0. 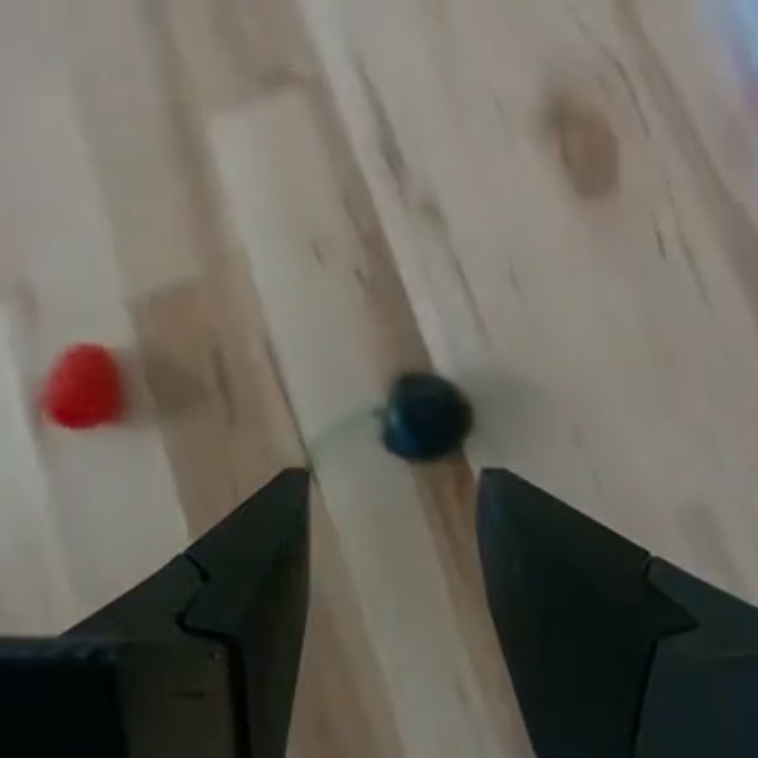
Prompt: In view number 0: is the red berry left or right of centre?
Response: left

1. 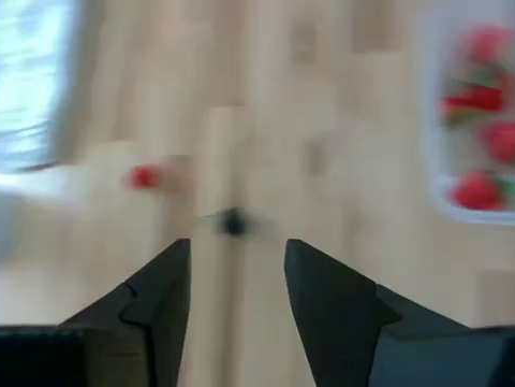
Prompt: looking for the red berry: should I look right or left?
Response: right

